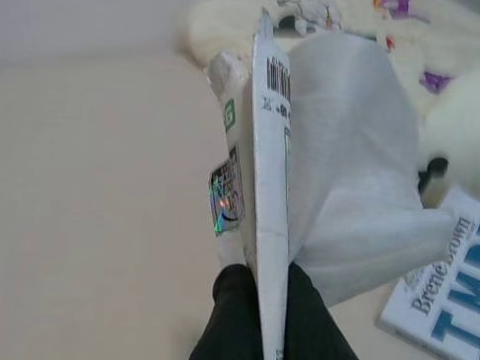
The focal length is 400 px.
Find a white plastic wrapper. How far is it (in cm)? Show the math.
Location: (362, 230)
Opposite edges: (299, 45), (387, 280)
Apparent size = √((387 - 299)² + (280 - 45)²) = 251 px
True size ≈ 8.2 cm
Distance from the camera = focal length × true size / apparent size = 400 × 8.2 / 251 = 13.1 cm
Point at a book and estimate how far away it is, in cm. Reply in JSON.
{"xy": [471, 309], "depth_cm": 28.3}
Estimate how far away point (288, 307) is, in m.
0.07
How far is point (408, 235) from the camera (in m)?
0.12
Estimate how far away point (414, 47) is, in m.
0.67
